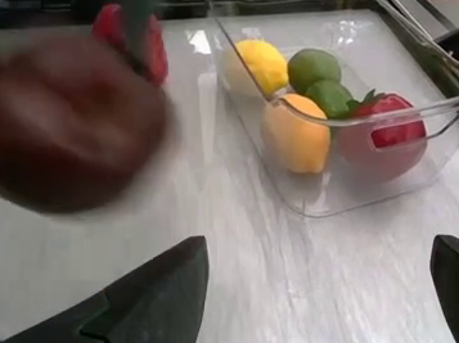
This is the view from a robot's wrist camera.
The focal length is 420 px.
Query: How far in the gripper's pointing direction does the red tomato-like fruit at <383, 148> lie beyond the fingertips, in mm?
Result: 186 millimetres
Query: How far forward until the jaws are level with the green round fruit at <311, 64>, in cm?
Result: 32.2 centimetres
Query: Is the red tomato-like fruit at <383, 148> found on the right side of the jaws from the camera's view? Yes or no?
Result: yes
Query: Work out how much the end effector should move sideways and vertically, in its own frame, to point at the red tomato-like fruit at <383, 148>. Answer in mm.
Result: 62 millimetres to the right, 22 millimetres down
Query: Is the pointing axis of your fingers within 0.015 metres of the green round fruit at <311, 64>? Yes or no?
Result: no
